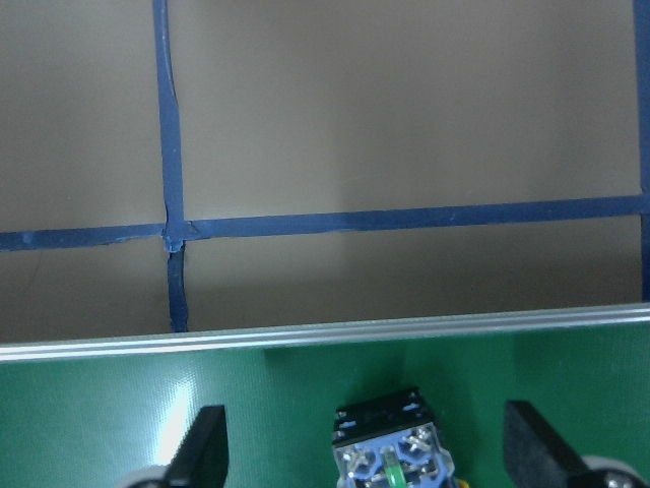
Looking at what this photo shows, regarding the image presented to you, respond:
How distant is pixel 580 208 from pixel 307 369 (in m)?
0.16

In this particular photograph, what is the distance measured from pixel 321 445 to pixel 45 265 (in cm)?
17.4

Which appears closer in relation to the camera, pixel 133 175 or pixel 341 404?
pixel 341 404

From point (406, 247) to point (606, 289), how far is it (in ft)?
0.34

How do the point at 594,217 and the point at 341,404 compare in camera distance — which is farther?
the point at 594,217

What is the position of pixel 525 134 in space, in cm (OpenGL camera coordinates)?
(9.7, 5.3, -23.5)

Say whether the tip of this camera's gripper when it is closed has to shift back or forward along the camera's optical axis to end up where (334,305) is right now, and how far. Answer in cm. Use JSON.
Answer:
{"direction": "forward", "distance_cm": 8.2}

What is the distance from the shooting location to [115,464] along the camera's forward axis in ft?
0.58

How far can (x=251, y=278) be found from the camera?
24.2 cm

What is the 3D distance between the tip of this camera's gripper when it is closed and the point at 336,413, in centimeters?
1.9

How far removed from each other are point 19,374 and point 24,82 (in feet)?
0.50

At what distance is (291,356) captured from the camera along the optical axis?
0.572ft

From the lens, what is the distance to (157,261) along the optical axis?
0.24 m

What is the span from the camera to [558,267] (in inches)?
9.33

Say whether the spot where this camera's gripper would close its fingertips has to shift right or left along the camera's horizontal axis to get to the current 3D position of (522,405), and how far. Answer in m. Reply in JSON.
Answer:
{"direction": "right", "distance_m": 0.046}

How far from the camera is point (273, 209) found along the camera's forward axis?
0.790 feet

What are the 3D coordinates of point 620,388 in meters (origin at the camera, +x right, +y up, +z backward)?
(0.106, -0.054, -0.171)

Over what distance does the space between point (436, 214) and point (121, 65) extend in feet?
0.58

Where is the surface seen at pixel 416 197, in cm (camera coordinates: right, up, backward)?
(4.4, 2.2, -23.8)

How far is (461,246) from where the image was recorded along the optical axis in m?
0.24

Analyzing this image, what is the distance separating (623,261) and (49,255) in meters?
0.29

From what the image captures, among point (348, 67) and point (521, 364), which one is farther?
point (348, 67)

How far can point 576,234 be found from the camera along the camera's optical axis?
23.6cm

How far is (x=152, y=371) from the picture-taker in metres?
0.18

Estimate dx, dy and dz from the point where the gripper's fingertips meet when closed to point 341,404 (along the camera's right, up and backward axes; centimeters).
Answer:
(-0.7, -0.1, -1.6)
